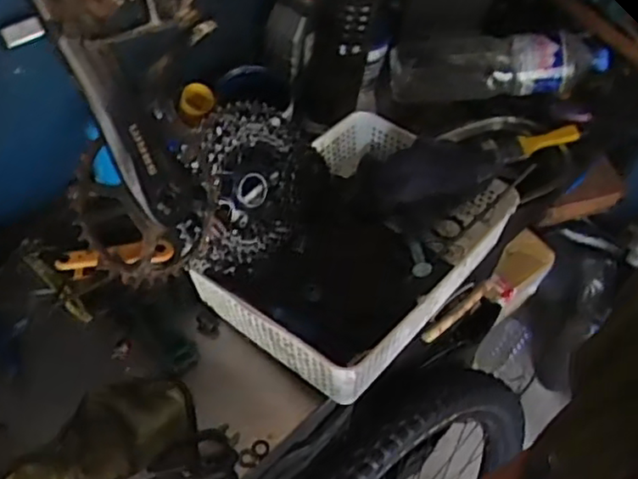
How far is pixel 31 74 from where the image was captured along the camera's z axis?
67.9 centimetres

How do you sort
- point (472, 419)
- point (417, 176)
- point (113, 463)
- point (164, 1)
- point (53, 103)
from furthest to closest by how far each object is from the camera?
point (472, 419), point (417, 176), point (53, 103), point (113, 463), point (164, 1)

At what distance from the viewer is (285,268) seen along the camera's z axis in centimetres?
78.8

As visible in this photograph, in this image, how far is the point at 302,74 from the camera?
0.904 meters

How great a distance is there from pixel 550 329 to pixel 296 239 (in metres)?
1.056

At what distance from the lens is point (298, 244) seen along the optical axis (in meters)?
0.805

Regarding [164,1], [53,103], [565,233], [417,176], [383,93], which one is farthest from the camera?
[565,233]

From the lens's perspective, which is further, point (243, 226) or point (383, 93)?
point (383, 93)

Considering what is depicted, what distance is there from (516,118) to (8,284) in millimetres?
706

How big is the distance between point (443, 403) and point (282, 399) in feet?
0.847

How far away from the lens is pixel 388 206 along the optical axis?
0.805 metres

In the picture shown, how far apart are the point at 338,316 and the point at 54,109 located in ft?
1.277

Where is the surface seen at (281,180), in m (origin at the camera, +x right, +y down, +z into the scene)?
(-0.044, -0.069, 0.779)

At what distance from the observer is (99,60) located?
0.459m

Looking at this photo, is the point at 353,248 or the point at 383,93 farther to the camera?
the point at 383,93

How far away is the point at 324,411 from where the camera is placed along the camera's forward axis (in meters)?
0.724

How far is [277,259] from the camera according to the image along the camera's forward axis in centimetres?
79.3

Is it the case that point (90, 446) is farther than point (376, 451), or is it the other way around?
point (376, 451)

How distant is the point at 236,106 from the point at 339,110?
0.295 metres

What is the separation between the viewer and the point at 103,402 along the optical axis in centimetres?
66.6

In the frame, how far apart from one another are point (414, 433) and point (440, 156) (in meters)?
0.363

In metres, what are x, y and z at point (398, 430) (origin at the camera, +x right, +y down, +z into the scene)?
(0.103, 0.247, 0.859)

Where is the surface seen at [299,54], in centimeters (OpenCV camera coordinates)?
(-2.7, -25.1, 90.0)
